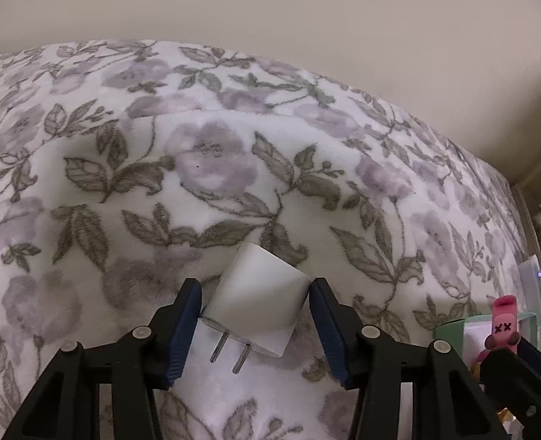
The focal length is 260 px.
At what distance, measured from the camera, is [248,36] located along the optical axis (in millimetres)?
260

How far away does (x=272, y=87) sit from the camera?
0.240 metres

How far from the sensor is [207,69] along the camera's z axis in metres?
0.233

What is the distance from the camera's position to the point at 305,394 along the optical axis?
122mm

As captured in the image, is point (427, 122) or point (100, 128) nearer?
point (100, 128)

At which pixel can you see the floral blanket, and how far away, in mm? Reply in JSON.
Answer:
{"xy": [213, 166], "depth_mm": 173}

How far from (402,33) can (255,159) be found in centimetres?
27.1

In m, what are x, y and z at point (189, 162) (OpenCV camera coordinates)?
(-0.056, -0.041, 0.169)

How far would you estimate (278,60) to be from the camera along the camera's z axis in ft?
0.918

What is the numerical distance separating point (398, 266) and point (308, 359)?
0.331 feet

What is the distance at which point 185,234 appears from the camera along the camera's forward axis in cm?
14.7

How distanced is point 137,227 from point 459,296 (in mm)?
274

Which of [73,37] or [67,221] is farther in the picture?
[73,37]

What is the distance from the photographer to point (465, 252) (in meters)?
0.212

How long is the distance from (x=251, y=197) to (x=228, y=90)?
0.125 meters

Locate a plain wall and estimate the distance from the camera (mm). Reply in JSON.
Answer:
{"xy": [254, 17], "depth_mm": 239}

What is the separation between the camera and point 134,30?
24.2 centimetres

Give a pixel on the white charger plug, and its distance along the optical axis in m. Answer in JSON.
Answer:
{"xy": [258, 299], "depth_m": 0.108}

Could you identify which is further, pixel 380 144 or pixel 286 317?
pixel 380 144

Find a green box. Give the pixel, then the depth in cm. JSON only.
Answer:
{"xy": [457, 332], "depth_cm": 13.5}

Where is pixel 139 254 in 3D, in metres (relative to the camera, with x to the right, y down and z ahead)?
(-0.076, 0.020, 0.133)
